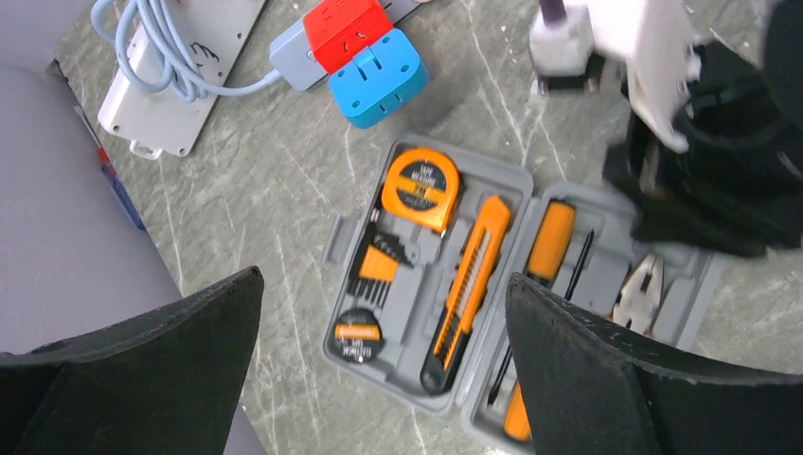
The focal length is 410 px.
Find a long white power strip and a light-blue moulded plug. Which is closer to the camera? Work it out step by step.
Long white power strip: at (151, 118), depth ≈ 37.6 cm
Light-blue moulded plug: at (383, 78), depth ≈ 27.6 cm
Compare the depths: 27.6 < 37.6
Closer: light-blue moulded plug
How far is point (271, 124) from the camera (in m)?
0.401
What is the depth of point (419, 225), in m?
0.347
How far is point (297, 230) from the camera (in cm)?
38.7
